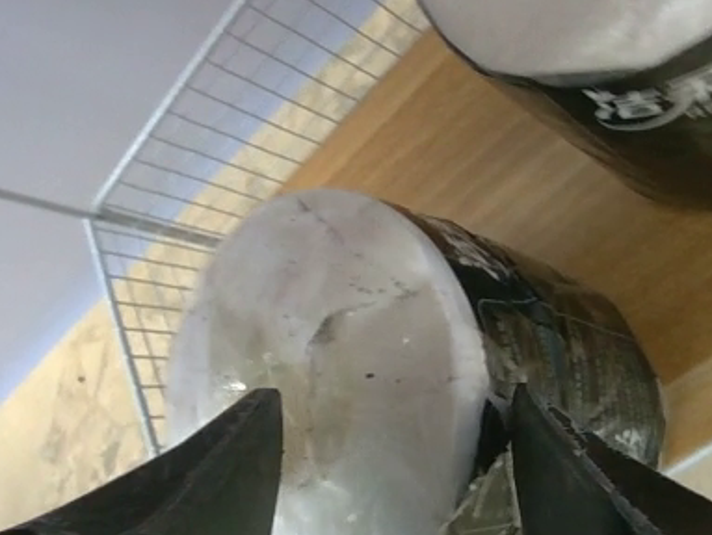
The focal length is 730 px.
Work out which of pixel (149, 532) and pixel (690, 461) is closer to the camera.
Pixel (149, 532).

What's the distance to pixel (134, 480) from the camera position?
0.096 metres.

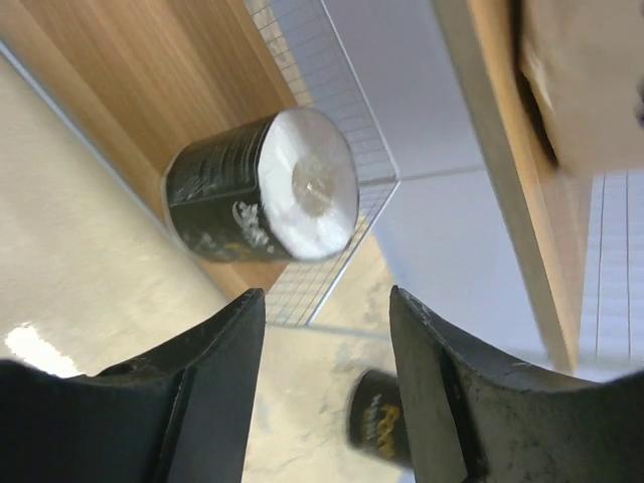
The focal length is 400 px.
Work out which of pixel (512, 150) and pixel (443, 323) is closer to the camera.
Pixel (443, 323).

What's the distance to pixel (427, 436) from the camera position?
0.096 metres.

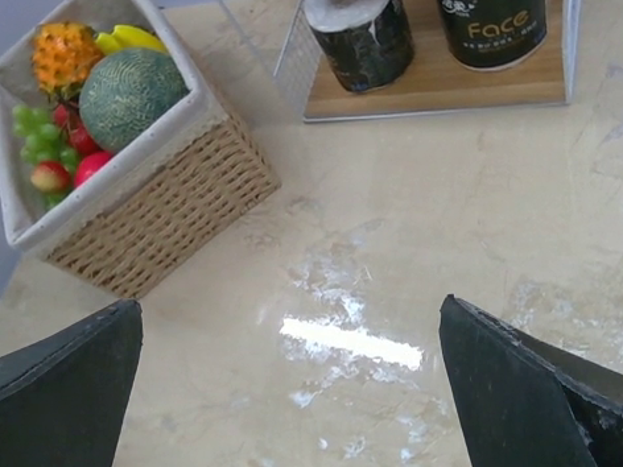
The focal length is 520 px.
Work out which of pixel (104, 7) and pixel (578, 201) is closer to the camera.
Pixel (578, 201).

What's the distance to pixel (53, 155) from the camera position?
0.574 metres.

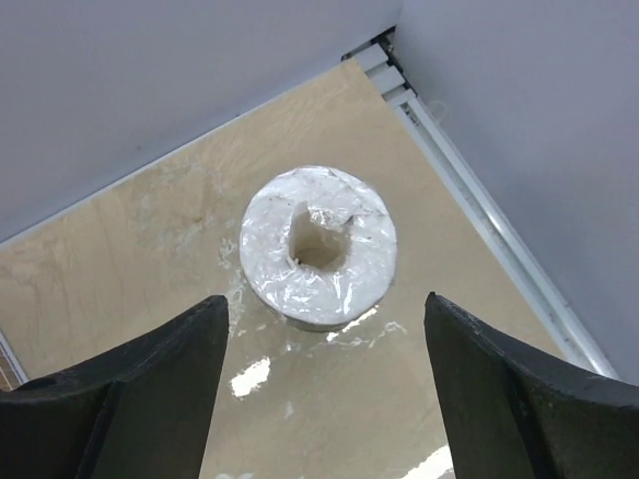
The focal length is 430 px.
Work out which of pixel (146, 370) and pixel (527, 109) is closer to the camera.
Pixel (146, 370).

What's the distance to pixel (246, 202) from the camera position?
0.374 metres.

